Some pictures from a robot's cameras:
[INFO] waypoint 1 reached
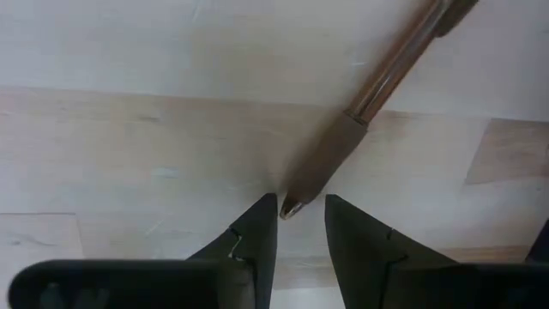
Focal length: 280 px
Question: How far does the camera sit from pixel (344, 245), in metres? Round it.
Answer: 0.08 m

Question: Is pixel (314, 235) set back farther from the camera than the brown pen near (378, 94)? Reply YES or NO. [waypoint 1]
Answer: YES

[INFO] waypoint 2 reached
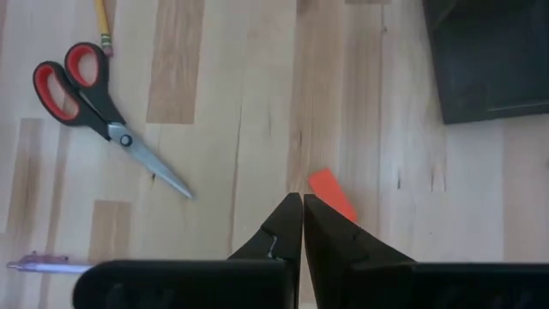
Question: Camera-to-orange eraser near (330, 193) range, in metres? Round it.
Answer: 0.23 m

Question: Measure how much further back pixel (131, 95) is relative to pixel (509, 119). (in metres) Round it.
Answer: 0.04 m

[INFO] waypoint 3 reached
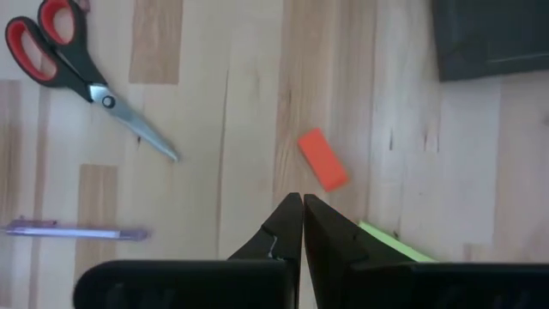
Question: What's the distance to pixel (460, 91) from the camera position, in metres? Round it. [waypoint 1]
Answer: 0.11 m

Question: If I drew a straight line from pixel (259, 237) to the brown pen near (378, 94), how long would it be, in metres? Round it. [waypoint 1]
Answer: 0.07 m

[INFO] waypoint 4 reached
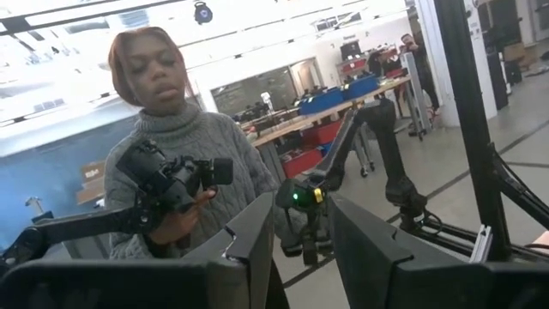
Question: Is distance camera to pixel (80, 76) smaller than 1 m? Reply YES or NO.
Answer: NO

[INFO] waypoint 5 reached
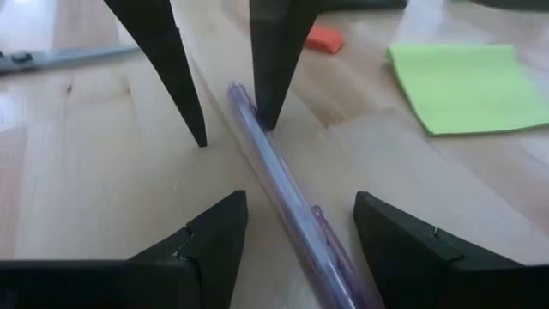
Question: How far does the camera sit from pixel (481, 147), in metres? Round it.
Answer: 0.14 m

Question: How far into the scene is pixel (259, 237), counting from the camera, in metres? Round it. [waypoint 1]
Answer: 0.07 m

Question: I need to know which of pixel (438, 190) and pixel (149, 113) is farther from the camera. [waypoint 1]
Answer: Pixel (438, 190)

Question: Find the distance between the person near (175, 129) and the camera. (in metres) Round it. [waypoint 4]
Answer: 0.61 m

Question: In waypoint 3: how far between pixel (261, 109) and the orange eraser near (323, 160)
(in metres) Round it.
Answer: 0.07 m

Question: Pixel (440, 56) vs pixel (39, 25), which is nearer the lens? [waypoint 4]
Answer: Pixel (39, 25)

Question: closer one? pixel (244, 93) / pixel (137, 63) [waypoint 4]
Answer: Pixel (137, 63)

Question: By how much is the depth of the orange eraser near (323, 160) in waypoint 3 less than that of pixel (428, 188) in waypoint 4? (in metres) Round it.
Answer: 2.56 m

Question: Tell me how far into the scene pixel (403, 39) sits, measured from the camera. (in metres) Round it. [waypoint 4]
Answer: 4.46 m

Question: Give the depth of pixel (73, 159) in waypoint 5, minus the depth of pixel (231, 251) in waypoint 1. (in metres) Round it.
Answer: 0.07 m

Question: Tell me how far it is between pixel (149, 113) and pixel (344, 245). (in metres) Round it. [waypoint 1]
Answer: 0.07 m

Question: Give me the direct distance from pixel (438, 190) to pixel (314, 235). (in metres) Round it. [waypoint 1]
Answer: 0.06 m

